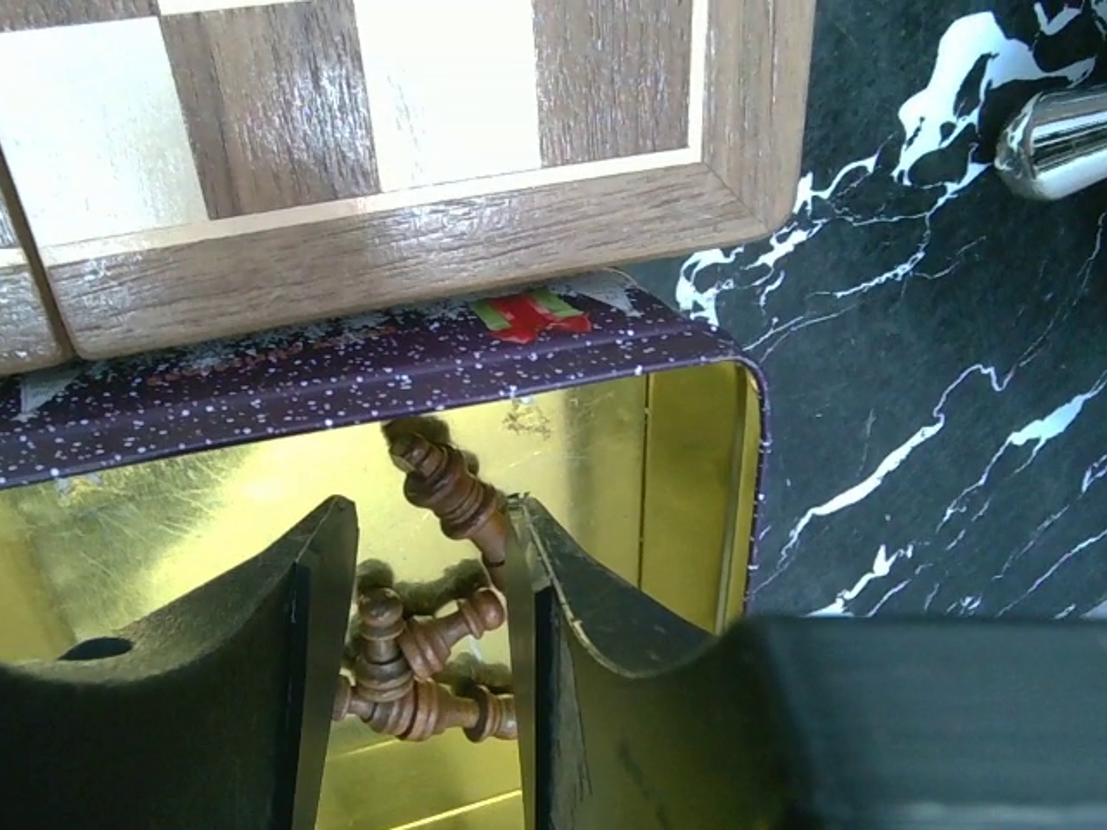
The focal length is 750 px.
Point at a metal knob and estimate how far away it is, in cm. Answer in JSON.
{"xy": [1066, 147], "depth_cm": 17.3}
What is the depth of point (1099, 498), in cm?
26.7
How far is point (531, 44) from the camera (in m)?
0.127
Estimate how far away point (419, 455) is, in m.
0.166
